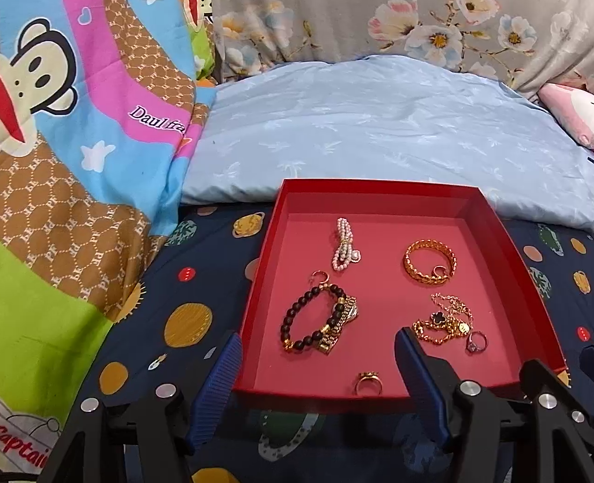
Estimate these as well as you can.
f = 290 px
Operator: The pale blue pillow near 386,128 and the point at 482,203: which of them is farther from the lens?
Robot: Comparing the pale blue pillow near 386,128 with the point at 482,203, the object at greater depth is the pale blue pillow near 386,128.
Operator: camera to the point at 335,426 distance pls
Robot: The estimated depth of the point at 335,426 from the camera is 16.8 cm.
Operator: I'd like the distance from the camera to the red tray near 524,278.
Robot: The red tray near 524,278 sits 19.6 cm from the camera.
